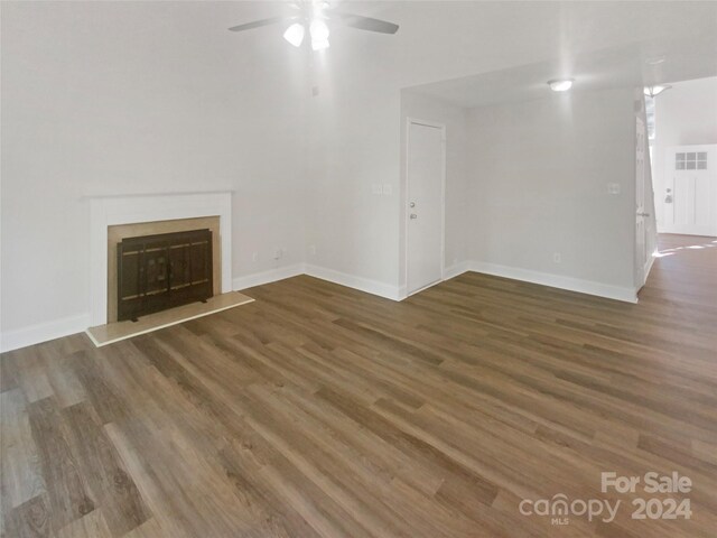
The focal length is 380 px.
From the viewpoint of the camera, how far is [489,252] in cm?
590

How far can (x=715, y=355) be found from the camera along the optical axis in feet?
10.5

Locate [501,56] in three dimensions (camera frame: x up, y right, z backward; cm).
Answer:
(194, 131, -351)

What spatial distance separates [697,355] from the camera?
3195 mm

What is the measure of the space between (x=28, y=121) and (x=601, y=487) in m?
4.95

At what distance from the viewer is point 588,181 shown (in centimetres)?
477

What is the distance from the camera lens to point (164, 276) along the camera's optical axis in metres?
4.29

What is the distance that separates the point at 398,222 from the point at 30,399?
3.72 metres

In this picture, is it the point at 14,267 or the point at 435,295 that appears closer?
the point at 14,267

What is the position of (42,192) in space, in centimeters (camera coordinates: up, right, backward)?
(70, -289, -350)

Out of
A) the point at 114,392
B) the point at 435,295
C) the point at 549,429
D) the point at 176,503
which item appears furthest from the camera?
the point at 435,295

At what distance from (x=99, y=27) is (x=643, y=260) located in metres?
6.98

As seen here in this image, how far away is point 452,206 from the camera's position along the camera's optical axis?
564 centimetres

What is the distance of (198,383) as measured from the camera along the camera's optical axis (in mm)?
2885

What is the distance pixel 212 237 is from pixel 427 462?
3.76 meters

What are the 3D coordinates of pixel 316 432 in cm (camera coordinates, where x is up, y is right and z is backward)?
(-99, -26, -233)

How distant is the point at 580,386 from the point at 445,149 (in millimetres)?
3558

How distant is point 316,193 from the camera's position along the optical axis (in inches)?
225

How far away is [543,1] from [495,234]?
3137 mm

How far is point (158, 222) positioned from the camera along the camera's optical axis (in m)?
4.27

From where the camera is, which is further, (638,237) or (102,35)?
(638,237)

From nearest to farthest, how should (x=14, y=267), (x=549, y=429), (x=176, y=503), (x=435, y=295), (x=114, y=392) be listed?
(x=176, y=503), (x=549, y=429), (x=114, y=392), (x=14, y=267), (x=435, y=295)

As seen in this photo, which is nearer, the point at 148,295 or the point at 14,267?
the point at 14,267
